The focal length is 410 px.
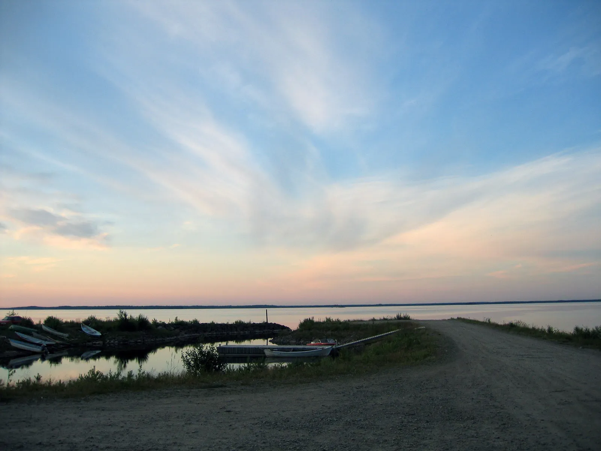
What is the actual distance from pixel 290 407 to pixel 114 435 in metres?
3.30

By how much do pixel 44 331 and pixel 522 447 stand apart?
1683 inches

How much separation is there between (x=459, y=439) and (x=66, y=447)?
5753 mm

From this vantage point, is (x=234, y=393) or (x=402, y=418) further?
(x=234, y=393)

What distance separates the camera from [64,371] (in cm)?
2303

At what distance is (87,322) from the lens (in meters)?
44.6

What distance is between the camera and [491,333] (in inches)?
927

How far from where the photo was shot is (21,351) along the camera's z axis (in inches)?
1225

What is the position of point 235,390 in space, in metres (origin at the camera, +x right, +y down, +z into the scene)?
(-1.62, 4.13, 10.29)

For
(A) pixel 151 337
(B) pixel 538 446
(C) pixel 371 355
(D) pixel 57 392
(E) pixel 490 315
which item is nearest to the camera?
(B) pixel 538 446

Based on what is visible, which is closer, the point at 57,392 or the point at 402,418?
the point at 402,418

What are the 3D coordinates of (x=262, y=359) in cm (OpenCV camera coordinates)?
(-240, 853, 2609)

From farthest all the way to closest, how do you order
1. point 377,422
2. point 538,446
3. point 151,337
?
point 151,337
point 377,422
point 538,446

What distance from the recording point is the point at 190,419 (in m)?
7.43

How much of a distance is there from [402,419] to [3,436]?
6431 mm

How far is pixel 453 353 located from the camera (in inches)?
611

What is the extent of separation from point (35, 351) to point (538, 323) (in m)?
45.8

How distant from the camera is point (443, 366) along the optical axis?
42.8 ft

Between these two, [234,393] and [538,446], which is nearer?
[538,446]

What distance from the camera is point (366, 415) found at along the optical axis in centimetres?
755

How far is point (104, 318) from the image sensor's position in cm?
6359

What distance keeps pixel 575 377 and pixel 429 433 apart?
605cm

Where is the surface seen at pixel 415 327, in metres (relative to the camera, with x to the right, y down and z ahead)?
(9.10, 8.03, 32.47)
